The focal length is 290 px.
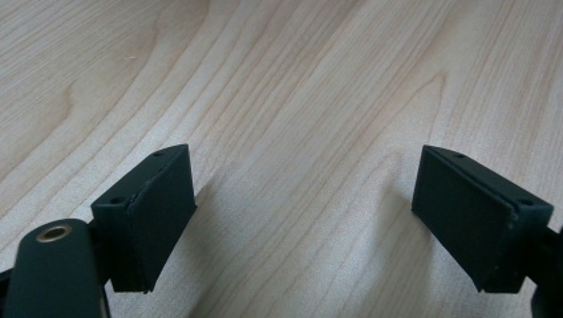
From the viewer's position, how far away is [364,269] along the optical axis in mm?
94

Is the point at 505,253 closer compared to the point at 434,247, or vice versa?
the point at 505,253

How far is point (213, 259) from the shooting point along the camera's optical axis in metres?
0.095

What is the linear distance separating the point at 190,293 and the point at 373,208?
0.068 metres

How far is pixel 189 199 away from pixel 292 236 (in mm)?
37

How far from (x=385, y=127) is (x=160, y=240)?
93mm

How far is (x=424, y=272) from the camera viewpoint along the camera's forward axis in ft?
0.308

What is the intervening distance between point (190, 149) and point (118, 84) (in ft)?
0.160

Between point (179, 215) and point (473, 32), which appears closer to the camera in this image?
point (179, 215)

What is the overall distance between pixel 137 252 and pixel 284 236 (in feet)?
0.160

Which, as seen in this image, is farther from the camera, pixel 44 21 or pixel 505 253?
pixel 44 21

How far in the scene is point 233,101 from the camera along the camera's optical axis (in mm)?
123

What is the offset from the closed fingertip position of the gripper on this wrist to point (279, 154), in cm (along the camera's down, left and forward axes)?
(-0.9, 1.0, -0.1)

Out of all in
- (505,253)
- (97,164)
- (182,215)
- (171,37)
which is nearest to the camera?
(505,253)

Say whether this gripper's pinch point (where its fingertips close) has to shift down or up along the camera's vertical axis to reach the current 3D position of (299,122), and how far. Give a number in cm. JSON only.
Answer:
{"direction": "up", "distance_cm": 2.3}

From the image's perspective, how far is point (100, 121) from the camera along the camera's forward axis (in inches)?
4.66

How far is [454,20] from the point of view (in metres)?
0.146

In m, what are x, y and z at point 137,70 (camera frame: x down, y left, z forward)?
(-0.040, 0.066, 0.130)

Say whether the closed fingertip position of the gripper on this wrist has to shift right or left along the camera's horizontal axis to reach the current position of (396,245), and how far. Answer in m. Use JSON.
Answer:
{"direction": "right", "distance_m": 0.029}

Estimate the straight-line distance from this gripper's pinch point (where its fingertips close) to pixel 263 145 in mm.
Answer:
21

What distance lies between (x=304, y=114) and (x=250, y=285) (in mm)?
69

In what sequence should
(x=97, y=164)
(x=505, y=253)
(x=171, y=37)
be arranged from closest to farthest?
1. (x=505, y=253)
2. (x=97, y=164)
3. (x=171, y=37)

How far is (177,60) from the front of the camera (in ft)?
0.437

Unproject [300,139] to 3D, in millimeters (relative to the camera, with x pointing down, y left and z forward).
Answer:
(-8, -8, 115)

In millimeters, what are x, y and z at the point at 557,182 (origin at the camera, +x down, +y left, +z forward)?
(9, -104, 108)

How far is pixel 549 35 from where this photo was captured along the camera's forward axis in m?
0.142

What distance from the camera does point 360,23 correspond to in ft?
0.475
